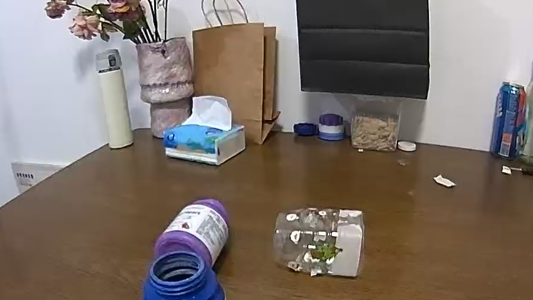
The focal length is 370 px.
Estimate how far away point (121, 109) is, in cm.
82.6
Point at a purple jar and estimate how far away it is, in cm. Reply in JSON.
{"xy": [199, 230], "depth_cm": 38.0}
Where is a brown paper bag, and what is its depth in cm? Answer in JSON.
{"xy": [235, 58], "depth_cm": 76.8}
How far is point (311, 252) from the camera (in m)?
0.37
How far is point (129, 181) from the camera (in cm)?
66.4
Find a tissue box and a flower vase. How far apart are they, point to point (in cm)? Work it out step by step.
Tissue box: at (185, 141), depth ≈ 70.9 cm
Flower vase: at (165, 72), depth ≈ 80.6 cm
Gap in the image plane ≈ 19.8 cm
Depth gap = 80.6 − 70.9 = 9.7 cm
Distance = √(gap in the image plane² + depth gap²) = √(19.8² + 9.7²) = 22.0 cm
